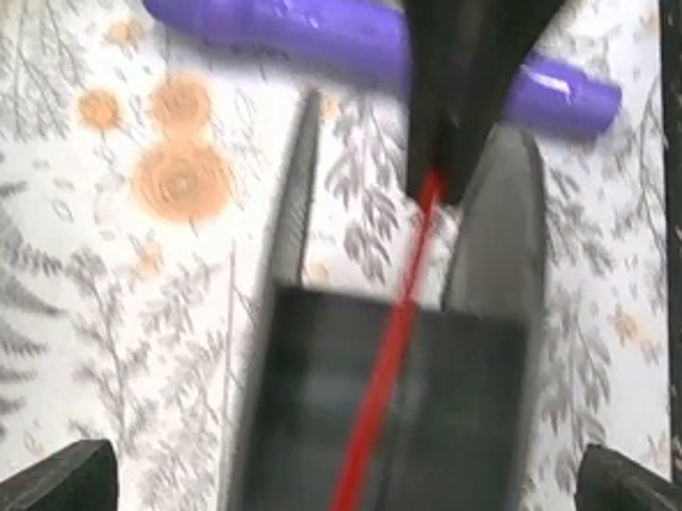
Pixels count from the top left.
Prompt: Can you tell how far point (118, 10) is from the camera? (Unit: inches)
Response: 18.6 inches

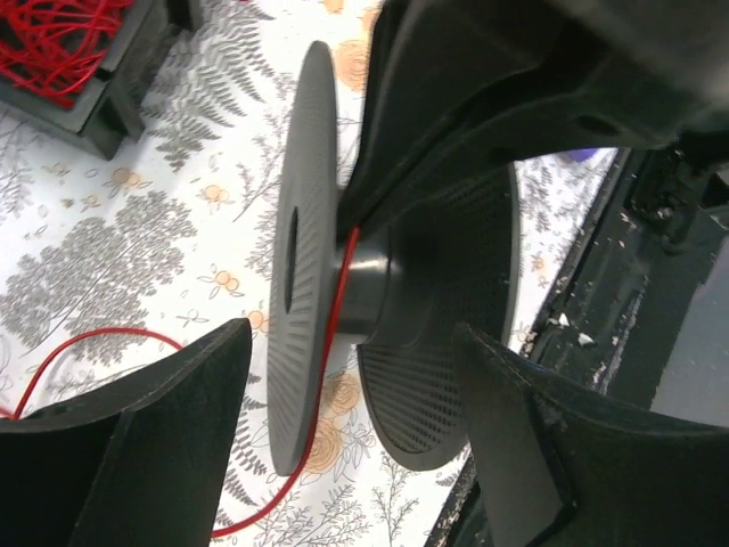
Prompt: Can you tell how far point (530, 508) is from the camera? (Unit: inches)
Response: 3.3 inches

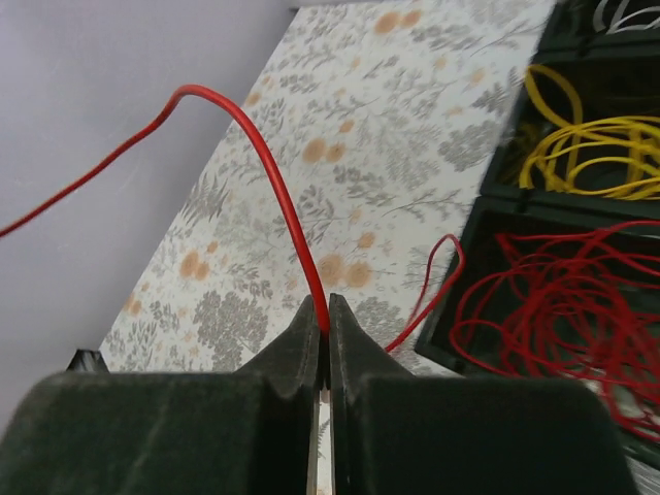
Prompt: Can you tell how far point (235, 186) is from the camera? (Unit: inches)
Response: 24.8 inches

